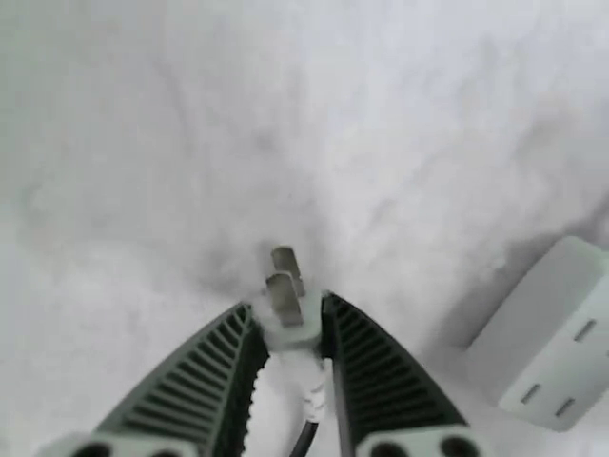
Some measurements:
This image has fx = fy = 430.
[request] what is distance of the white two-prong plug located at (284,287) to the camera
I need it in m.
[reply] 0.110 m
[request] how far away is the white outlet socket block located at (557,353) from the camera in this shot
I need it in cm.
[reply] 12.9 cm
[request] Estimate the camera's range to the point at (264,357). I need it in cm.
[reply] 11.5 cm
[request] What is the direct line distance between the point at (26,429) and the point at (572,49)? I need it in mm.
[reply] 208 mm
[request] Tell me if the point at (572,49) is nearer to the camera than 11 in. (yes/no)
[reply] yes
